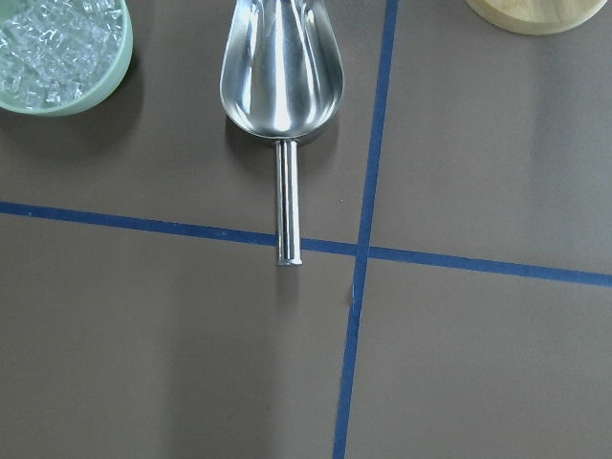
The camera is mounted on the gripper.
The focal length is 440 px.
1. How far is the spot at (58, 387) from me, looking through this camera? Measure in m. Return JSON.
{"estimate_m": 0.369}
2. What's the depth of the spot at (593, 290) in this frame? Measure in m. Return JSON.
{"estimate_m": 0.366}
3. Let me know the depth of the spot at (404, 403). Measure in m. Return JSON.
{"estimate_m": 0.363}
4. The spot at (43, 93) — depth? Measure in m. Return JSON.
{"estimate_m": 0.346}
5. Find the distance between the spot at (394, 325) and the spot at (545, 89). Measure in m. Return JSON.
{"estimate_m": 0.239}
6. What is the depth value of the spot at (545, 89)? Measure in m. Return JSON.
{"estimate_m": 0.377}
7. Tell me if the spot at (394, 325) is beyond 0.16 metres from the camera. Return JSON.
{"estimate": true}
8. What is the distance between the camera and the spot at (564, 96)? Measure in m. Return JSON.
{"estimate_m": 0.377}
